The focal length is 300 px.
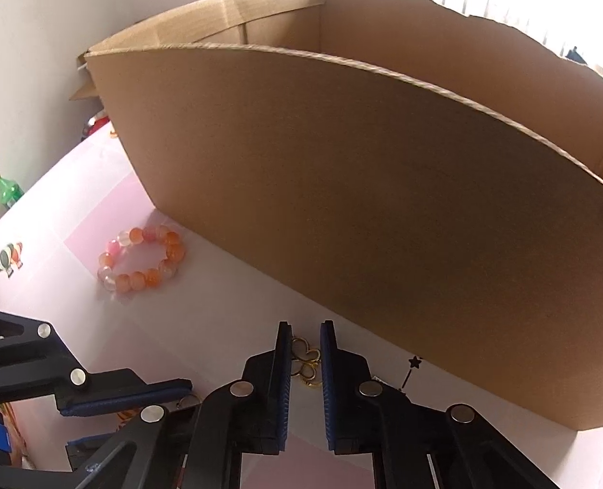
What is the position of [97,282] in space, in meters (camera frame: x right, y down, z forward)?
(-0.128, 0.022, 0.153)

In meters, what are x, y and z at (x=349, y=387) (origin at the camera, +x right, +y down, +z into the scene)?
(0.014, 0.042, 0.079)

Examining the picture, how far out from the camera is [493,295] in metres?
0.062

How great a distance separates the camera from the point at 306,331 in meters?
0.133

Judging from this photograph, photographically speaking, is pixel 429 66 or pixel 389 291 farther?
pixel 429 66

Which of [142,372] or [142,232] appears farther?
[142,232]

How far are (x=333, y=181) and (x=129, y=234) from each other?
15.0cm

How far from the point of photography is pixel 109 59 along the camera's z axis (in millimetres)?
76

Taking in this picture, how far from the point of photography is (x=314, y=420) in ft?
0.357

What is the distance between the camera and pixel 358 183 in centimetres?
6.3

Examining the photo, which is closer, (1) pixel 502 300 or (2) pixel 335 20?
(1) pixel 502 300

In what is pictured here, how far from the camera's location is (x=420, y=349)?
0.372 ft

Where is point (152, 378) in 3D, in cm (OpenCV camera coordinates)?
(-7.3, 6.4, 12.0)

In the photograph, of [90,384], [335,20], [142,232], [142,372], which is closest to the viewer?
[90,384]

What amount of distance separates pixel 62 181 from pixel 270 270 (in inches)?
10.07

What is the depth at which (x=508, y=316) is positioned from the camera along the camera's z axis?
0.064 metres

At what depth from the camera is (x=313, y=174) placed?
0.230ft

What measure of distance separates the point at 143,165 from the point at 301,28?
0.595ft

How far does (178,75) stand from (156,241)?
121mm

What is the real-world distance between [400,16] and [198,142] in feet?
0.708

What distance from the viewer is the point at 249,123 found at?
2.66 inches

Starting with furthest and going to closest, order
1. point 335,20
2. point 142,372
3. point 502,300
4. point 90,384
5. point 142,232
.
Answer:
point 335,20
point 142,232
point 142,372
point 90,384
point 502,300

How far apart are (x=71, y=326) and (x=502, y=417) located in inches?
9.54
